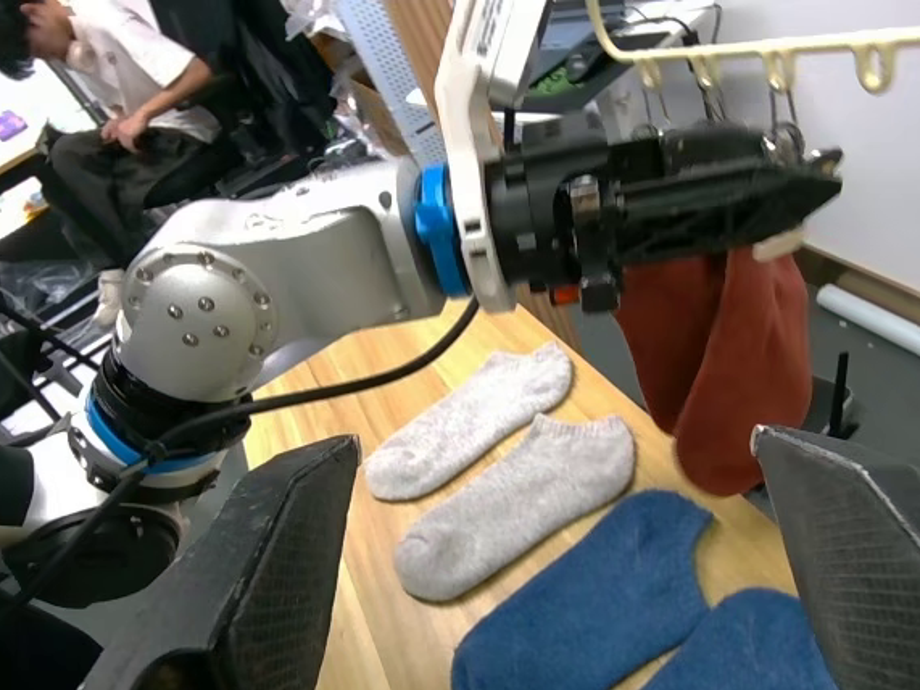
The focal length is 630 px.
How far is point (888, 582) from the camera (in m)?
0.070
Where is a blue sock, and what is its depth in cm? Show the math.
Pixel: (617, 603)
Opposite edges: (547, 567), (633, 669)
Apparent span = √((633 - 547)² + (669 - 567)²) = 133 px
Physical span ≈ 7.7 cm
Depth = focal length × physical span / apparent span = 630 × 7.7 / 133 = 36.5 cm
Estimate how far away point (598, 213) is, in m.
0.198
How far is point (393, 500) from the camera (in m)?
0.476
